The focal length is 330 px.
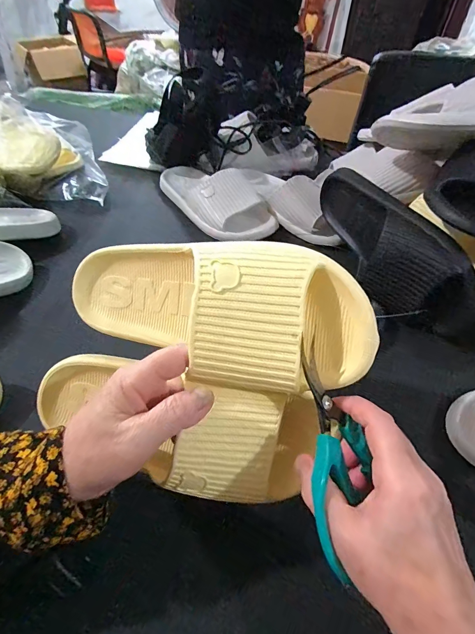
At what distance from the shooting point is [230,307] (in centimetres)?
21.5

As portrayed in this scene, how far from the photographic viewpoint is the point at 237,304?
8.48 inches

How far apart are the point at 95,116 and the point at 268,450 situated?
1074 millimetres

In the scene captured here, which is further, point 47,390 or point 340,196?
point 340,196

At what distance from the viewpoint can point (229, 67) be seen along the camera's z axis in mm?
763

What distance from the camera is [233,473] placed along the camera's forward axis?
24.0cm

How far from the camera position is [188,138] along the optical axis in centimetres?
62.1

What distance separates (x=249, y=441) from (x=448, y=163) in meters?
0.446

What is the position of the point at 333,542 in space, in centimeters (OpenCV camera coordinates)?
(5.6, 13.1, 18.9)

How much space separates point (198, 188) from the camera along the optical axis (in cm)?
54.1

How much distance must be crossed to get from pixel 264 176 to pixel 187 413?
21.64 inches

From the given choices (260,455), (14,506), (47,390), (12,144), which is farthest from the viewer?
(12,144)

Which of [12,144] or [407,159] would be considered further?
[12,144]

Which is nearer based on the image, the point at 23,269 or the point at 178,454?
the point at 178,454

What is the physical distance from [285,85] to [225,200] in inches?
19.19

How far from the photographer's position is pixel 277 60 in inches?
29.95

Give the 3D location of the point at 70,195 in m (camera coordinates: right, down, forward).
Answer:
(-0.311, -0.226, 0.606)

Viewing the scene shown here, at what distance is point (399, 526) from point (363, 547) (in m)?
0.023

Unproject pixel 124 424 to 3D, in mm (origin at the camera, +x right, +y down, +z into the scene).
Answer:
(-65, 62, 188)

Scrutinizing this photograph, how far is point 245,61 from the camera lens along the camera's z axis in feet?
2.496

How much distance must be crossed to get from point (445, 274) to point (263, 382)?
277 mm

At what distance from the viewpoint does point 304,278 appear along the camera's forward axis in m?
0.219

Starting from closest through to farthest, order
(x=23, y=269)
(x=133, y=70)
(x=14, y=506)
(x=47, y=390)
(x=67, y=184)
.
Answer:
1. (x=14, y=506)
2. (x=47, y=390)
3. (x=23, y=269)
4. (x=67, y=184)
5. (x=133, y=70)
